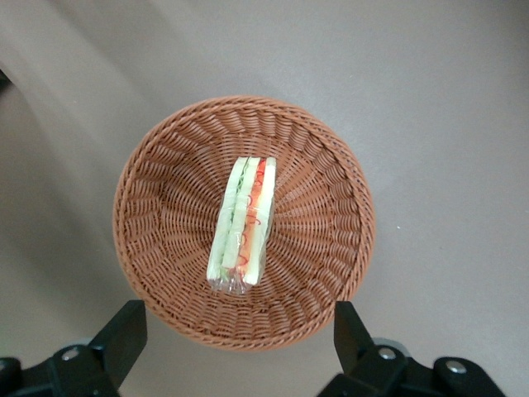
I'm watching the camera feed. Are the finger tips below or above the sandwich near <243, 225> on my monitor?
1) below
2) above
1
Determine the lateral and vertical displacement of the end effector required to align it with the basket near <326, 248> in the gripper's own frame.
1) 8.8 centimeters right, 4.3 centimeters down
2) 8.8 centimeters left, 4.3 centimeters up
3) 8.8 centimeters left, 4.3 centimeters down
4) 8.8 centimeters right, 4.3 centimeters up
1
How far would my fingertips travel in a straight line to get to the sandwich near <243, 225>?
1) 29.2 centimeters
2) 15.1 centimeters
2
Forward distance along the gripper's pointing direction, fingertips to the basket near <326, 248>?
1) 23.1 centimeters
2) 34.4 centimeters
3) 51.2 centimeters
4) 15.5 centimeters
1
